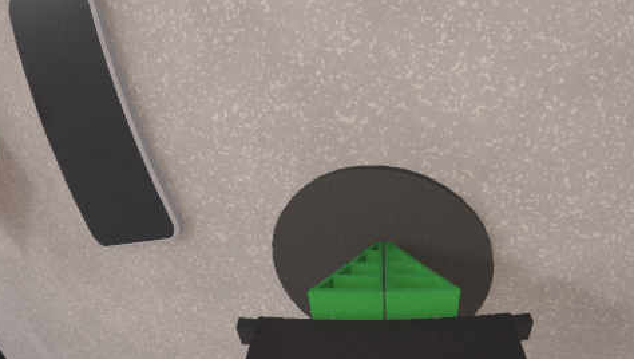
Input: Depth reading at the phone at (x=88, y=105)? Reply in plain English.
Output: The image puts the phone at (x=88, y=105) at a depth of 0.191 m.
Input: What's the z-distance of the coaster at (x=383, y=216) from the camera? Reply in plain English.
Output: The camera depth at the coaster at (x=383, y=216) is 0.173 m.
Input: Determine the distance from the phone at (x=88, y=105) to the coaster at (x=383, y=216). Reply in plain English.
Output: Going straight from the phone at (x=88, y=105) to the coaster at (x=383, y=216) covers 0.155 m.
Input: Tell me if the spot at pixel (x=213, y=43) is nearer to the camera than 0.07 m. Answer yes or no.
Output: no
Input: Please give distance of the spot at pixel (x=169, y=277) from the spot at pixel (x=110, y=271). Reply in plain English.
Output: Going straight from the spot at pixel (x=169, y=277) to the spot at pixel (x=110, y=271) covers 0.054 m.
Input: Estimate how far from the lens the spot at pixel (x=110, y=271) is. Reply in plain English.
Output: The spot at pixel (x=110, y=271) sits 0.257 m from the camera.
